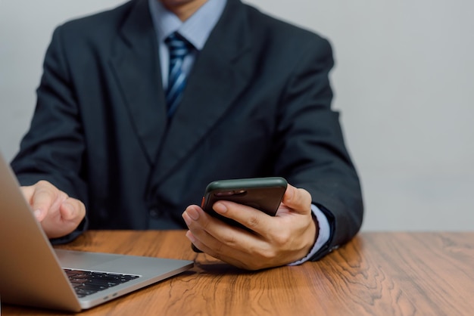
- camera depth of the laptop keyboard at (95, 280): 0.95 metres
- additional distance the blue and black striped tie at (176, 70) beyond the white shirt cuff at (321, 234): 0.37 metres
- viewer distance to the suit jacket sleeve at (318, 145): 1.34 metres
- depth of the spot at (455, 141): 1.68 metres
